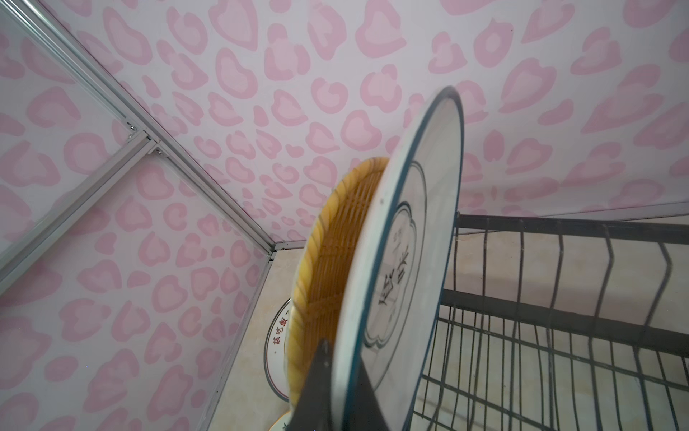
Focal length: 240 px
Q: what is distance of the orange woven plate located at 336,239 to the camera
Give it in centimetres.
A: About 11.5 centimetres.
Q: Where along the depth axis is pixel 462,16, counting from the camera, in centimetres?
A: About 27.9 centimetres.
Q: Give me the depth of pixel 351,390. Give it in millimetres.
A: About 65 millimetres.
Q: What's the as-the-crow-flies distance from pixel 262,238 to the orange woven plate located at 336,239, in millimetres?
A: About 648 millimetres.
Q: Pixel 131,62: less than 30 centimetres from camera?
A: No.
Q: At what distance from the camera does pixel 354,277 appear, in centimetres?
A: About 6.4 centimetres.
